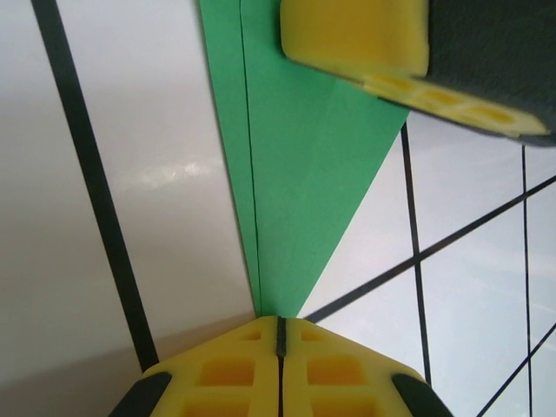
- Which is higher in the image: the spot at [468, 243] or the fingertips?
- the spot at [468, 243]
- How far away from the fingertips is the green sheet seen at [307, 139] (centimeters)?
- about 5.5 centimeters
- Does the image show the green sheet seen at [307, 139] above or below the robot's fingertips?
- above
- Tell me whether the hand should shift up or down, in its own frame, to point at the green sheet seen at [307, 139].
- up
